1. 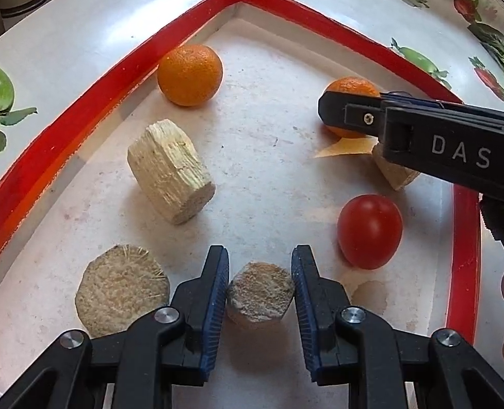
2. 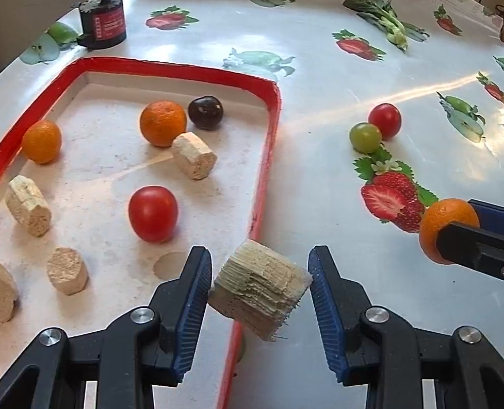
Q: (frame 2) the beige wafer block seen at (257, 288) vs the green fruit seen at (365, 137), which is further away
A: It's the green fruit.
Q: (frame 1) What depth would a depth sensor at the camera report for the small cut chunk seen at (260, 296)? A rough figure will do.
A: Roughly 0.11 meters.
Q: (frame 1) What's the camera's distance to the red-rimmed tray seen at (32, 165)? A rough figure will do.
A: Depth: 0.11 meters.
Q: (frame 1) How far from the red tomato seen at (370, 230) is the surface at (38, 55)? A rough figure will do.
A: 0.21 meters
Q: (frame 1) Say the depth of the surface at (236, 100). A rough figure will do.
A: Maybe 0.18 meters.
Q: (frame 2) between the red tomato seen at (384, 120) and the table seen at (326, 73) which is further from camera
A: Probably the table.
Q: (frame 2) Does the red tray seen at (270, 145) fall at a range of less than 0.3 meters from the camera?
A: yep
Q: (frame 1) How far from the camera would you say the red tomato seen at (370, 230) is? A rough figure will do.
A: Close to 0.13 meters.
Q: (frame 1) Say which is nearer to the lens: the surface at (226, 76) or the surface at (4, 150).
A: The surface at (4, 150) is closer.
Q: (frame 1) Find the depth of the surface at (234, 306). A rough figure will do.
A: Somewhere near 0.11 meters.
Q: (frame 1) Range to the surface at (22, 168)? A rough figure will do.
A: 0.10 meters from the camera.
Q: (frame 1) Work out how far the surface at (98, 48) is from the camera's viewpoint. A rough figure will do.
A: Maybe 0.17 meters.
